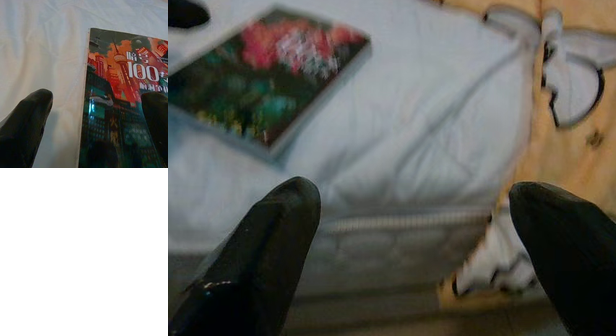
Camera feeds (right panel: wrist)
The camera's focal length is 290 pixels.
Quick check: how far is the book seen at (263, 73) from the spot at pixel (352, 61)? 9.9 cm
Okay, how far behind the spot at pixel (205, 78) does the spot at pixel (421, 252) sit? 10.7 cm
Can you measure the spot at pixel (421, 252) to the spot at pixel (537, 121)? 22.5 cm
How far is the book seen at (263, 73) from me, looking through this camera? 31.2 cm
